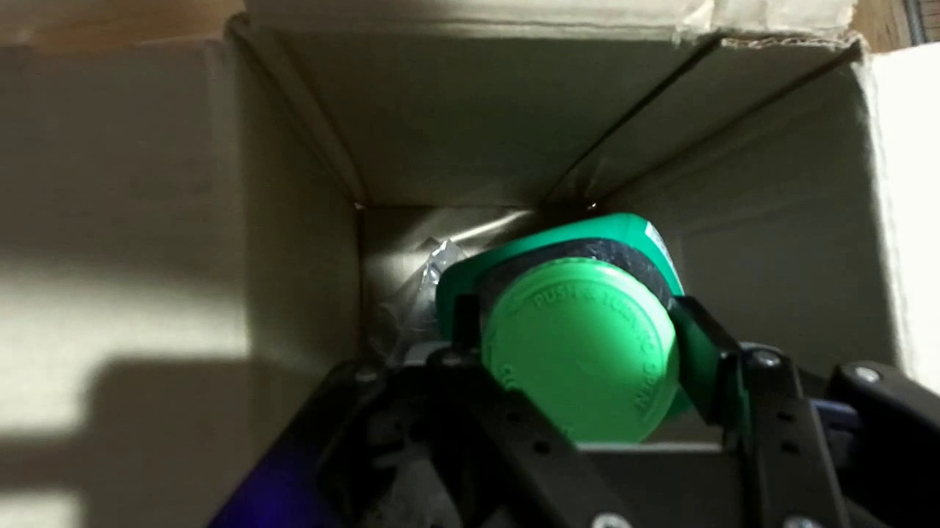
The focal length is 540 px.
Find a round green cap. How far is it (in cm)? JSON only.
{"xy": [579, 334], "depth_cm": 15.0}
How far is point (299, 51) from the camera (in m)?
0.137
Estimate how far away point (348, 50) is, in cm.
13.6
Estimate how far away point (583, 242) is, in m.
0.177
